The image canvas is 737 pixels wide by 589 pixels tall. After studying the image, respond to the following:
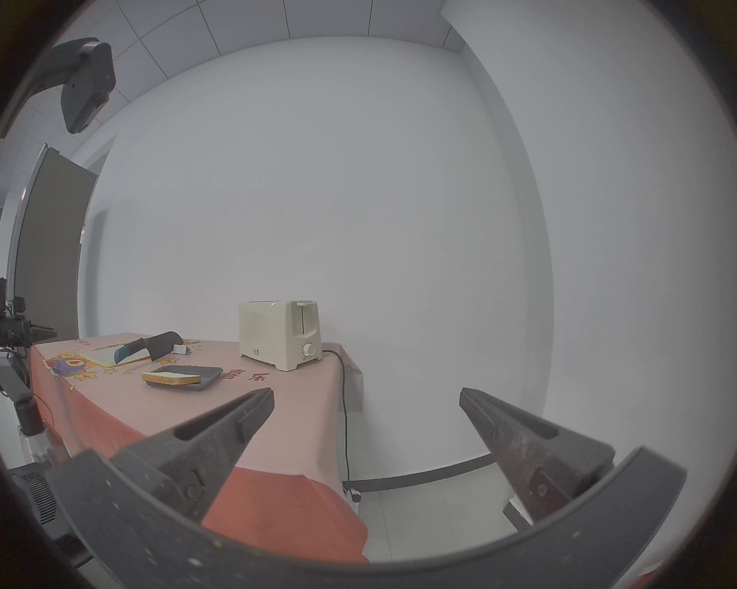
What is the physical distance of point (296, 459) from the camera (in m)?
0.148

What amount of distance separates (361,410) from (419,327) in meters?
0.418

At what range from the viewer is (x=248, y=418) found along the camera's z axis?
0.069m

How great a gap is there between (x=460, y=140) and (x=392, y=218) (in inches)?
22.12

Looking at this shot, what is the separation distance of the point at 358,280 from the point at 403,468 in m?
0.904

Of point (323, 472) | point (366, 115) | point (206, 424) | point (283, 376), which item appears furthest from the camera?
point (366, 115)

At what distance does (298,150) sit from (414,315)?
2.769ft

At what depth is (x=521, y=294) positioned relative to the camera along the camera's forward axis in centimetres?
74.9

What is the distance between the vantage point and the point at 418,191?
742mm

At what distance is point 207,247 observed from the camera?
70.2 centimetres

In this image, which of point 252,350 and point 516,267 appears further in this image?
point 516,267

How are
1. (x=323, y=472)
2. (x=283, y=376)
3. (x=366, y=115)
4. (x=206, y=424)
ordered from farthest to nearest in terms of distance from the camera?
(x=366, y=115), (x=283, y=376), (x=323, y=472), (x=206, y=424)

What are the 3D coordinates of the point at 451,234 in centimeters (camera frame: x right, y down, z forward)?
(33.6, -23.8, 74.7)

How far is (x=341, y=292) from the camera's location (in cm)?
73.2

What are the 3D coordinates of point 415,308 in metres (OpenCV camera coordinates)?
(0.179, 0.057, 0.741)

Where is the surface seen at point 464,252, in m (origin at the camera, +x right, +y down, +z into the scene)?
(0.386, -0.164, 0.747)

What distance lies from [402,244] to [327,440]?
670 millimetres

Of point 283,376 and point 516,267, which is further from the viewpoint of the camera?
point 516,267

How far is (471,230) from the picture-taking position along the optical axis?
0.749 m

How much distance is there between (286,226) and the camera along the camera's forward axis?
71.8 centimetres

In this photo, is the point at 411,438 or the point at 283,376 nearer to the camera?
the point at 283,376

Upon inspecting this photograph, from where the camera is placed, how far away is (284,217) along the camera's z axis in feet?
2.352

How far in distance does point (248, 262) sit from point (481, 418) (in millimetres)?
842
